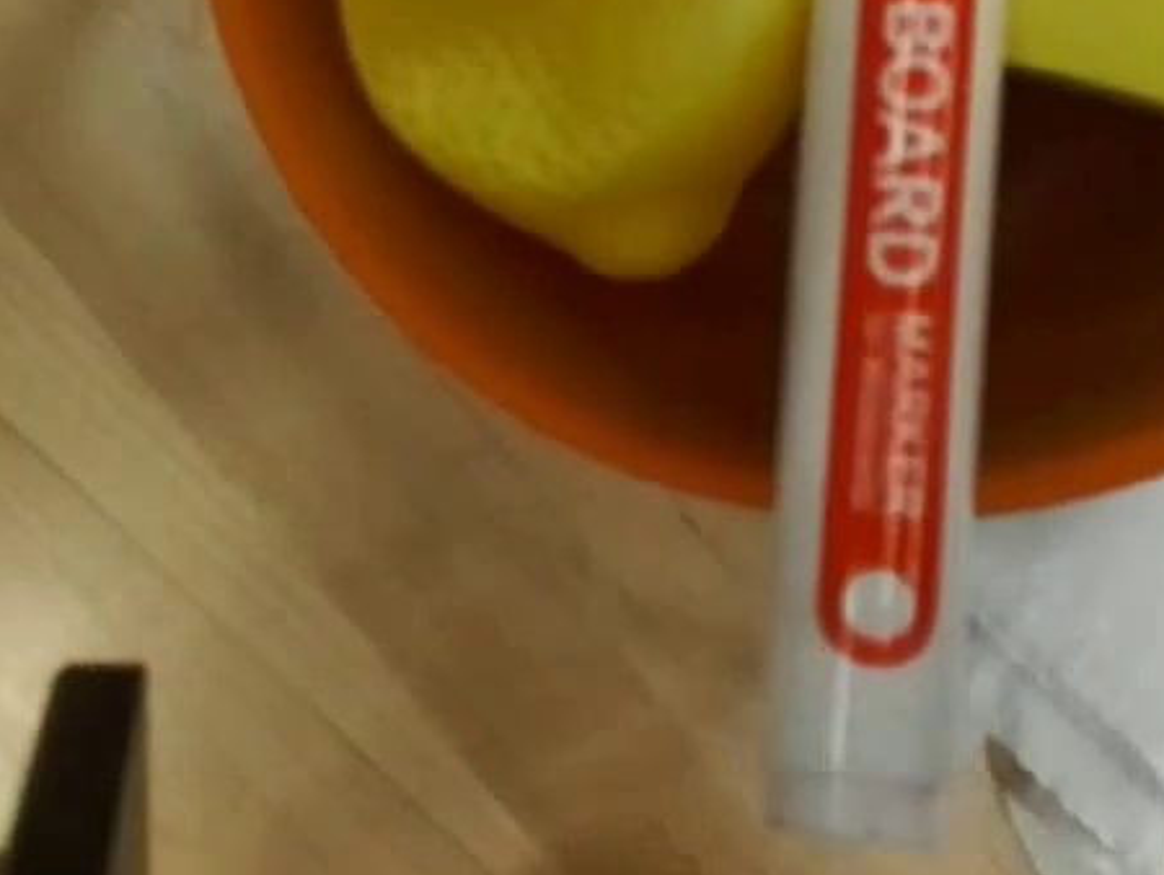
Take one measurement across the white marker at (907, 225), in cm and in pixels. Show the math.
True size ≈ 1.6 cm
Endpoints: (792, 220), (988, 230)
Apparent size = √((988 − 792)² + (230 − 220)²) = 196 px
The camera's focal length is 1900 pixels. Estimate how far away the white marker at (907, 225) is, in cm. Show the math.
Distance from the camera = focal length × true size / apparent size = 1900 × 1.6 / 196 = 15.5 cm
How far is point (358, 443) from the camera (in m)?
0.243
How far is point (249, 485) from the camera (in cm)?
24.6
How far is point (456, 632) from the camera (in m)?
0.249
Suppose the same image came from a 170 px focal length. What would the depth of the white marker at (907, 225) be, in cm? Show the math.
Distance from the camera = focal length × true size / apparent size = 170 × 1.6 / 196 = 1.4 cm
